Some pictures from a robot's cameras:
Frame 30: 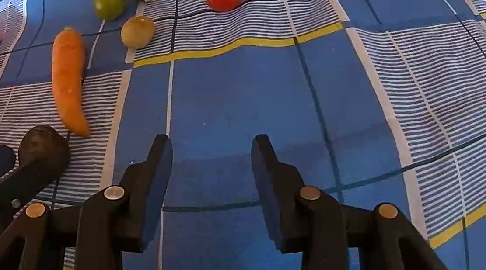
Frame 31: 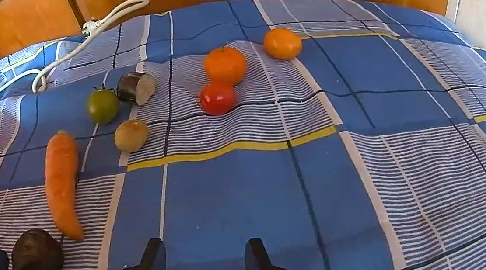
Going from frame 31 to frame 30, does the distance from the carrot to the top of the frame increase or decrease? decrease
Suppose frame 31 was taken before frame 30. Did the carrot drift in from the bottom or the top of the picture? the bottom
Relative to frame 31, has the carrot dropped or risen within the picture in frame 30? risen
